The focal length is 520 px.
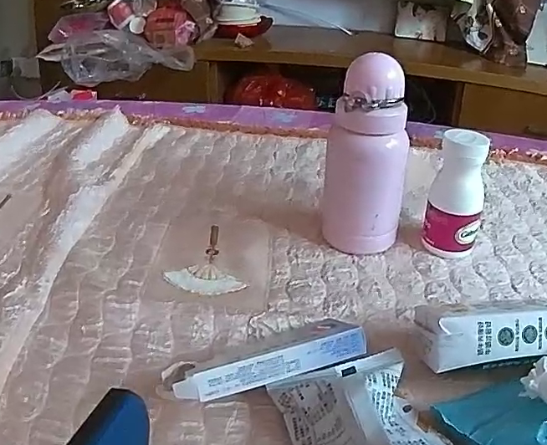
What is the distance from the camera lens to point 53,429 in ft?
0.920

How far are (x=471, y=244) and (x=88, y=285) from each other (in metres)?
0.331

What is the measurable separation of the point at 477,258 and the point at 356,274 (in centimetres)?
11.6

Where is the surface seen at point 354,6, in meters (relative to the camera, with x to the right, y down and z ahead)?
(0.246, -0.720, 1.585)

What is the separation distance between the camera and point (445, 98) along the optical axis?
140.3cm

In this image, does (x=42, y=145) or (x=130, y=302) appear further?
(x=42, y=145)

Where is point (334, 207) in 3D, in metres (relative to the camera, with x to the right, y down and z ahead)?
(0.052, -0.013, 0.431)

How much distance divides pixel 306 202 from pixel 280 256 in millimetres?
98

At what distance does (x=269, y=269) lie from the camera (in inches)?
16.67

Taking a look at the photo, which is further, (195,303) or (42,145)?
(42,145)

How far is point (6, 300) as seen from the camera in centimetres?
37.8

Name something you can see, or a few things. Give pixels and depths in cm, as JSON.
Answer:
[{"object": "white pill bottle", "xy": [457, 192], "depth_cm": 40.8}, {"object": "pink quilted table", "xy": [30, 309], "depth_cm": 37.4}, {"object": "blue packet", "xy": [498, 431], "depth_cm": 25.2}, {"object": "pink flask", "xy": [366, 167], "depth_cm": 40.1}, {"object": "white carton", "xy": [503, 336], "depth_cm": 28.7}, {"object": "long slim box", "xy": [273, 364], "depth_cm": 28.6}]

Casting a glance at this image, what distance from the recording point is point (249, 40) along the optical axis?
4.610ft

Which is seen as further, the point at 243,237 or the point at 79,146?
the point at 79,146

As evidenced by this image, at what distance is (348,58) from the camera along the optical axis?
1.390 meters

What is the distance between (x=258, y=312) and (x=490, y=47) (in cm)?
136.9

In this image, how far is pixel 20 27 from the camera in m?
1.794

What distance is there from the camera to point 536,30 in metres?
1.403
